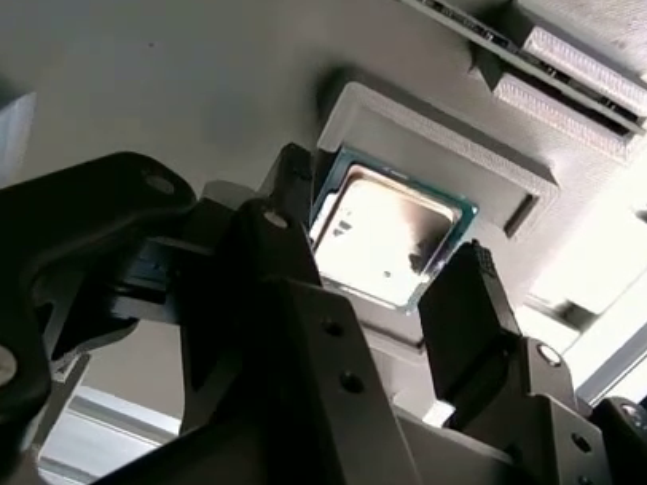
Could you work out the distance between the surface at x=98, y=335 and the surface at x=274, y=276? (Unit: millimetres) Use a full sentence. The estimated distance from the surface at x=274, y=276 to the surface at x=98, y=335 is 37 millimetres.
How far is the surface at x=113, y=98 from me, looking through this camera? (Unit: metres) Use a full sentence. Along the camera's viewing axis, the surface at x=113, y=98 is 0.160 metres out.
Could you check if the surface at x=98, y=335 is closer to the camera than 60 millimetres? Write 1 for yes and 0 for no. 0
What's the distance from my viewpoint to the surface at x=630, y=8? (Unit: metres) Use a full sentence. Measured from the camera, the surface at x=630, y=8 is 0.142 metres away.
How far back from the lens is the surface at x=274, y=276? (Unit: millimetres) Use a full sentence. The surface at x=274, y=276 is at a depth of 97 millimetres.
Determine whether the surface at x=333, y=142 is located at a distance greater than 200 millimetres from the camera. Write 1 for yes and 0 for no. 0
